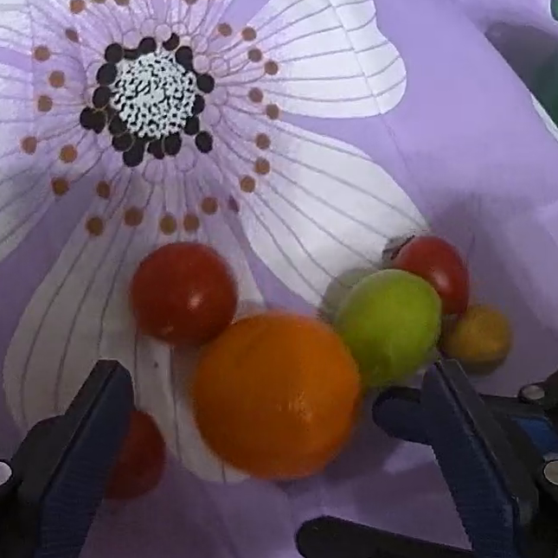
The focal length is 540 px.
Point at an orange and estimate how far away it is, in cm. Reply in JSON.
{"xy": [276, 383], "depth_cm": 12.4}
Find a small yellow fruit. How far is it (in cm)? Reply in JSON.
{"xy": [478, 336], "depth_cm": 17.5}
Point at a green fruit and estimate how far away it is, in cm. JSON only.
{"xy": [387, 321], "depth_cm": 15.4}
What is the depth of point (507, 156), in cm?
22.9
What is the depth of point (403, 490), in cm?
15.4
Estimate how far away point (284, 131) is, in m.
0.200
